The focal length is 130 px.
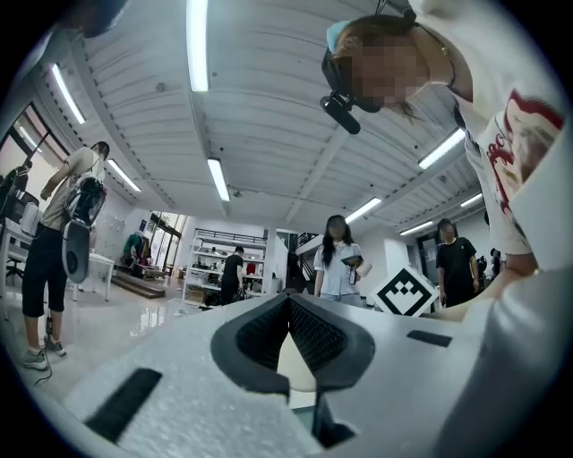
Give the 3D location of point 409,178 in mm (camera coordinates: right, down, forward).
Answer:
(2601, -1059, 2211)

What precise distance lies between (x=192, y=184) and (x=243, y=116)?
2.257 meters

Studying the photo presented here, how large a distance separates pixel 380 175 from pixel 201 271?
4.619 m

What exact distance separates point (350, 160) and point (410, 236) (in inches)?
199.01

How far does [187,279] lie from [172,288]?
194.7 centimetres

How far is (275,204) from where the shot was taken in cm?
368.2

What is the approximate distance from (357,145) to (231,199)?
3.147 m

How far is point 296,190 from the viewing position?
119.32 inches

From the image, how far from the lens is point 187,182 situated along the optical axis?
2720 millimetres

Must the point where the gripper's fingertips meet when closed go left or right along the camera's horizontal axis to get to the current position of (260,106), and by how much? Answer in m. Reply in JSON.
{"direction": "left", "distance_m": 0.360}

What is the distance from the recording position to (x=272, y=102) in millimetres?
1322

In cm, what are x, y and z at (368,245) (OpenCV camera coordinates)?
(302.2, 66.3, 460.7)

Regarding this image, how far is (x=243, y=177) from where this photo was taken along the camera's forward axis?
2.679m

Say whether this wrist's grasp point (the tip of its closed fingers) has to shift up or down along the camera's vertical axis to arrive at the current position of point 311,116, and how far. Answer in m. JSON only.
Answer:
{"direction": "up", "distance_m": 1.535}

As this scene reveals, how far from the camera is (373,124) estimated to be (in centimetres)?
142.5

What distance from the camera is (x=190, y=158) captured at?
211.6 cm

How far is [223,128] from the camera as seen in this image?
163.4 centimetres

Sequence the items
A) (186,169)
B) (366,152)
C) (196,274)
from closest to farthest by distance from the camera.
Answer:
(366,152)
(186,169)
(196,274)

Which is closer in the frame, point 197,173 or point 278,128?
point 278,128

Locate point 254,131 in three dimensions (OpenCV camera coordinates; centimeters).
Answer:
(-48.7, -142.6, 172.9)

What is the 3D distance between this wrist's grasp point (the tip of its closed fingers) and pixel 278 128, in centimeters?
216.4

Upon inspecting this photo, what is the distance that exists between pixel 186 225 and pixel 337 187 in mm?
7062

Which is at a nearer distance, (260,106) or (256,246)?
(260,106)

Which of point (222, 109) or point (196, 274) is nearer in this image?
point (222, 109)

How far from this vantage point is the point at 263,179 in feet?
8.946

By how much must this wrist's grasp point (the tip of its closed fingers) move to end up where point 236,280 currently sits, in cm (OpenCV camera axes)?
(-102.5, 100.2, 240.5)

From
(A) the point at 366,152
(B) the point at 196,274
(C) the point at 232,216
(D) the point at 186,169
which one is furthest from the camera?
(C) the point at 232,216
